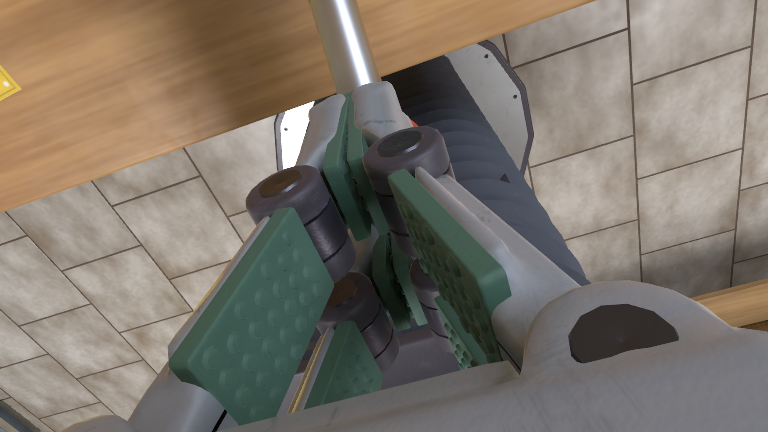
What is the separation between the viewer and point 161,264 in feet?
4.95

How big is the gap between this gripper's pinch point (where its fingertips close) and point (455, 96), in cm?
56.8

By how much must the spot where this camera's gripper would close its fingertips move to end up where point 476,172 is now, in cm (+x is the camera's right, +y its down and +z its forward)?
(9.3, -3.6, 32.4)

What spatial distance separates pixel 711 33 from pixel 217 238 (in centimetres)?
150.8

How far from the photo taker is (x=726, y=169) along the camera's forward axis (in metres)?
1.39

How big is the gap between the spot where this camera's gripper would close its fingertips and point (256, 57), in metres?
0.34

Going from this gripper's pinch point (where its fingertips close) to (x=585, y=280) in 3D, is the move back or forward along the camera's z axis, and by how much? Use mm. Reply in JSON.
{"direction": "forward", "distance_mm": 207}

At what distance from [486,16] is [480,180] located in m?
0.15

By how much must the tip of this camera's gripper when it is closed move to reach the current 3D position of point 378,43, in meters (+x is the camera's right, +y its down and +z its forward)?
(-0.004, -0.151, 0.288)

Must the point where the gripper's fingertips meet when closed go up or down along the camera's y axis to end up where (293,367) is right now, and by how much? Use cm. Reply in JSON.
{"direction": "down", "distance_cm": 3.2}

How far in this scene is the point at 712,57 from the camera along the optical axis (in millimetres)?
1207

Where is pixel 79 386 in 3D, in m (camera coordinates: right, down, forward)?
(-1.212, 0.679, 1.815)

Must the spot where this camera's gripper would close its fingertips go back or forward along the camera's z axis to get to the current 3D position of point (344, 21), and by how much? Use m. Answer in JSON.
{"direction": "forward", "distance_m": 0.019}

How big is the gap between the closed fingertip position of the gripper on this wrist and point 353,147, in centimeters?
3.6

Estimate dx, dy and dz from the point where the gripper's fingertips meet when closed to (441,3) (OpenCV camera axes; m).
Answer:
(0.052, -0.180, 0.272)

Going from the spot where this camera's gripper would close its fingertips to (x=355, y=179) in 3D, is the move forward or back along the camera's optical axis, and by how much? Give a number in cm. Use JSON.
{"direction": "back", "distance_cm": 3.6}

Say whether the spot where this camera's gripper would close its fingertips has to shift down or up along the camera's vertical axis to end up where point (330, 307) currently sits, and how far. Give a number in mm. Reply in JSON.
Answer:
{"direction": "down", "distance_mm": 27}

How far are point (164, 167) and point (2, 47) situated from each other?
0.96 m

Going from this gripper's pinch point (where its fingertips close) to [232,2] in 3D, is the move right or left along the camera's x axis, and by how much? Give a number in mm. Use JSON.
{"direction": "left", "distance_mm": 130}

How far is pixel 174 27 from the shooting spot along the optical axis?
404mm
